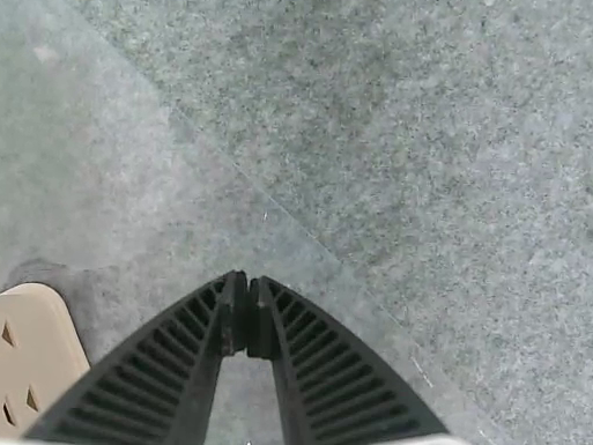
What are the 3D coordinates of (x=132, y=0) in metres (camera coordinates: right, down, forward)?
(-0.079, -0.107, 0.247)

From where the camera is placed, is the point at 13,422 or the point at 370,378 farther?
the point at 13,422

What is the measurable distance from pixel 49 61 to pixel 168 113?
2.49 inches

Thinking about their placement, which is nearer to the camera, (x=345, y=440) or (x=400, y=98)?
(x=345, y=440)

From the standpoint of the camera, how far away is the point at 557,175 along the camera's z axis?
24.0cm

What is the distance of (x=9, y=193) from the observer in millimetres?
250

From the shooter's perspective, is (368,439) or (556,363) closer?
(368,439)

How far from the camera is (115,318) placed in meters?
0.248

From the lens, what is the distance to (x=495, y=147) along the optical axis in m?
0.241

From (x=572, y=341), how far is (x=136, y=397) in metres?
0.216

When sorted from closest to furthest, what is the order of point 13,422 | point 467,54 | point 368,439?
point 368,439 < point 13,422 < point 467,54

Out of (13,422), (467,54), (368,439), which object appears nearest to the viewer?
(368,439)

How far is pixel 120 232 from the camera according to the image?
248mm

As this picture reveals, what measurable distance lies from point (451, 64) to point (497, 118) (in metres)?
0.033

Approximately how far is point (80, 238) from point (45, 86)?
75 millimetres

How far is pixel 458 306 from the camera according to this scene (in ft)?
0.796

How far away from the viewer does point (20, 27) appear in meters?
0.249

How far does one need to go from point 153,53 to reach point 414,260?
0.517ft

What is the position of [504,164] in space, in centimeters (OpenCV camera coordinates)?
(9.6, -2.7, 24.1)

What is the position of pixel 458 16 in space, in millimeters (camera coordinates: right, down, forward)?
(75, -96, 241)

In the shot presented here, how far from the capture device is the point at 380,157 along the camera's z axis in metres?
0.243

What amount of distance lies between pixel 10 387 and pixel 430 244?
0.588 feet

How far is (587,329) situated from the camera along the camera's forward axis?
0.790 feet
